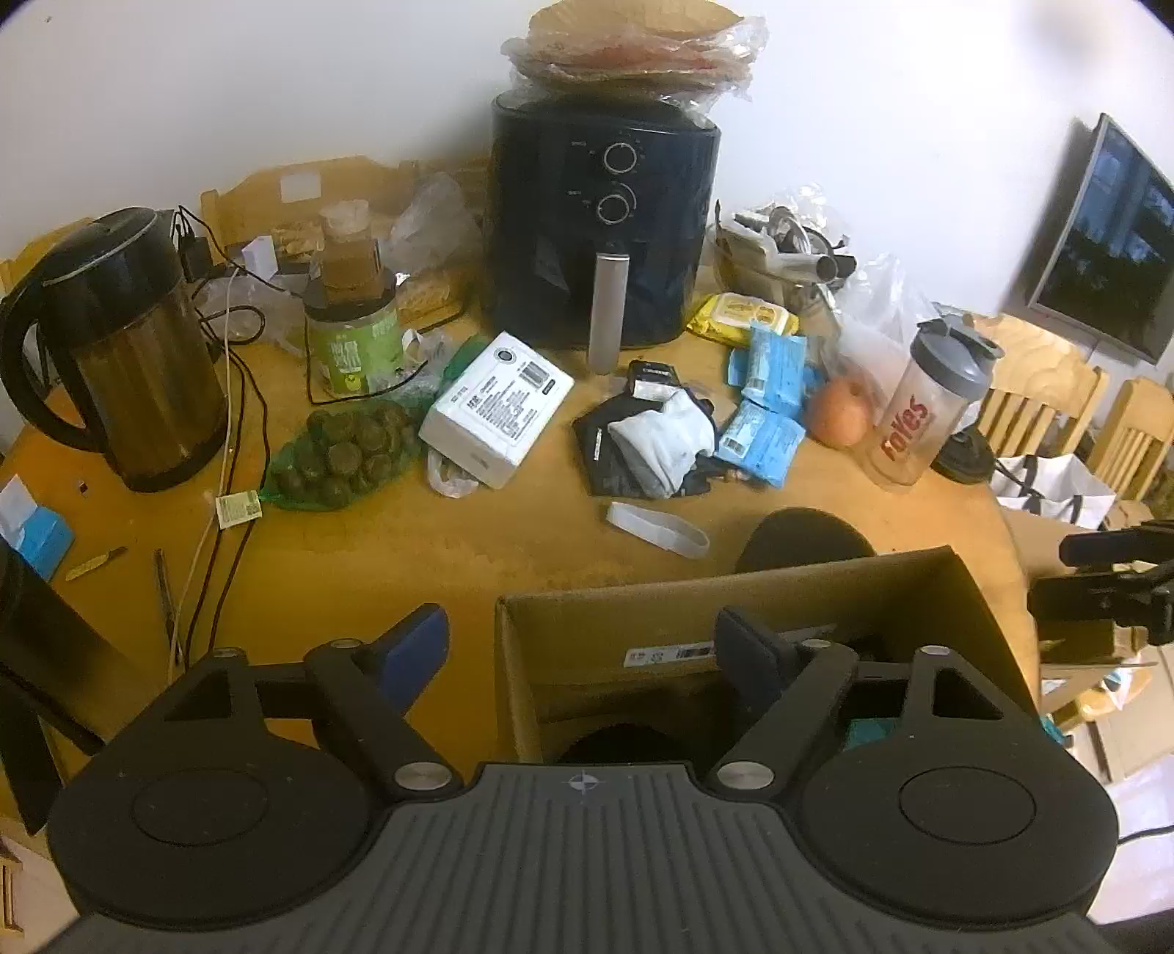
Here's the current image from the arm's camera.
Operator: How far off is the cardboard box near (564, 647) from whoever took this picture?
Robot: 23.9 cm
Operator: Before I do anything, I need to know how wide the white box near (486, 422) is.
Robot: 8.3 cm
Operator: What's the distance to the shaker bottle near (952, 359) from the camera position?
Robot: 39.2 cm
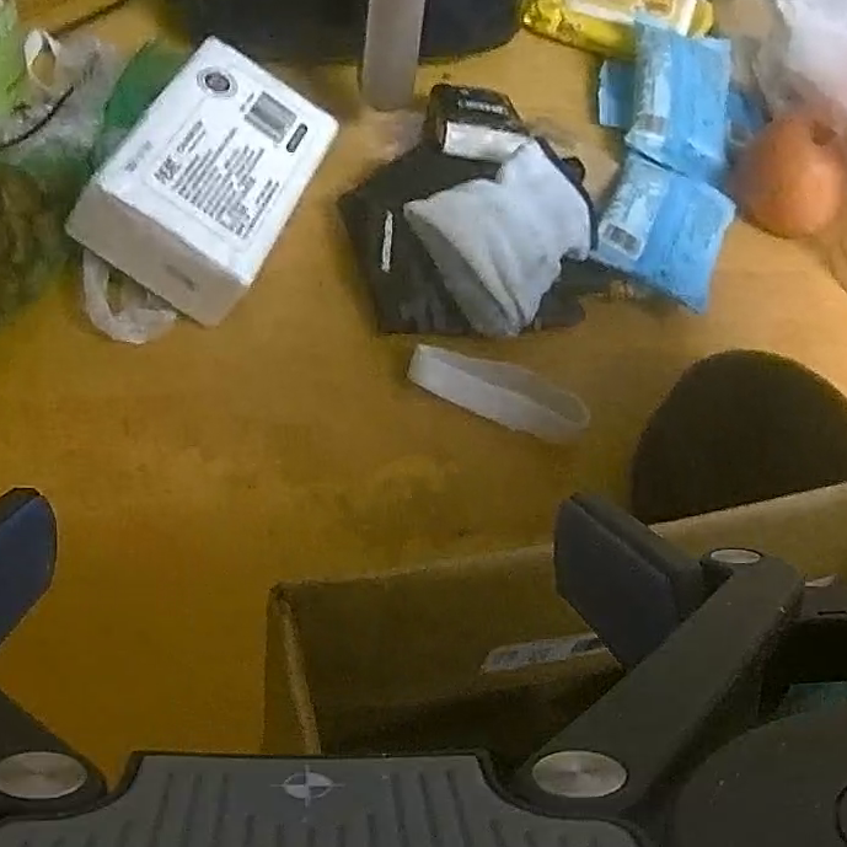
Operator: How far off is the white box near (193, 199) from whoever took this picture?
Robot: 40.4 cm
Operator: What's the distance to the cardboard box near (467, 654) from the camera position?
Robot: 22.3 cm
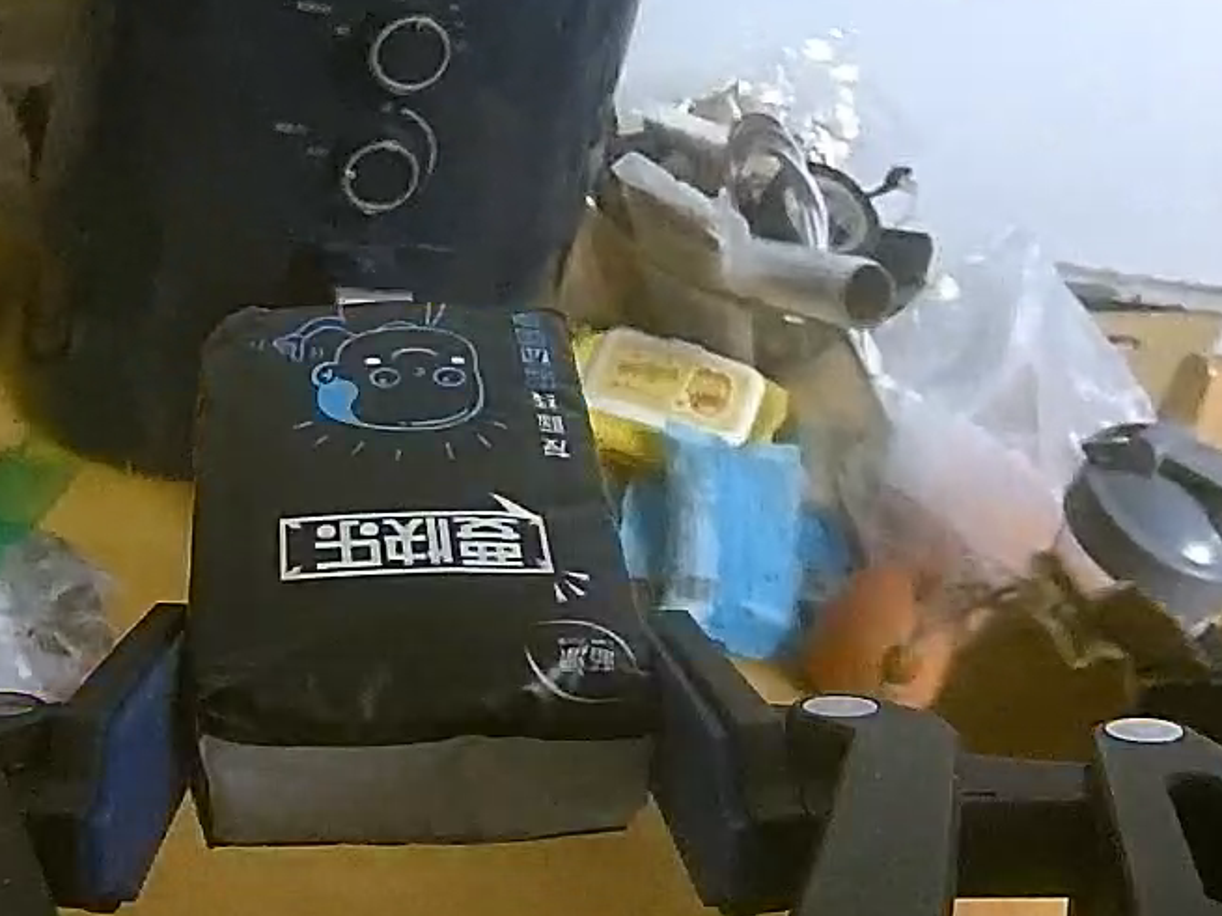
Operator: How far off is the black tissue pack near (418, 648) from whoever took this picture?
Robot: 12.3 cm
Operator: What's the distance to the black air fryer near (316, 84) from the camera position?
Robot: 51.6 cm
